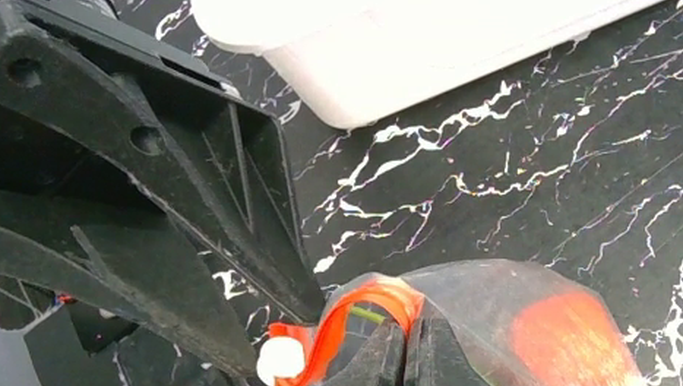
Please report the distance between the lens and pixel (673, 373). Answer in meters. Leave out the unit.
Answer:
0.338
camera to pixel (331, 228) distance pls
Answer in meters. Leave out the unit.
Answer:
0.468
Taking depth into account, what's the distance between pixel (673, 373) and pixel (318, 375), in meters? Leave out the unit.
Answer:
0.253
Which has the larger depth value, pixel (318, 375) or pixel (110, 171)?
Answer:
pixel (110, 171)
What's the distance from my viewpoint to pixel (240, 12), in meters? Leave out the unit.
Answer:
0.383
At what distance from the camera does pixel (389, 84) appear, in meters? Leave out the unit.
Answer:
0.445
